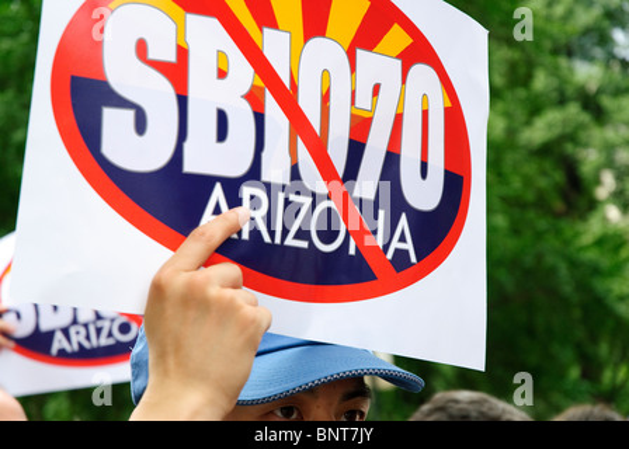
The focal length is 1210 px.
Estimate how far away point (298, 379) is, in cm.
94.8
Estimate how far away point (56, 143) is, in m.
0.815
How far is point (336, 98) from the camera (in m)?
0.929
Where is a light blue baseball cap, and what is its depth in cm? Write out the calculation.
Position in the image: (291, 369)
Opposite edges: (131, 369), (420, 378)
Apparent size = sqrt((420 - 131)^2 + (378 - 369)^2) = 289 px
Real size: about 23.0 cm
Depth = focal length * real size / apparent size = 1210 * 23.0 / 289 = 96.3 cm
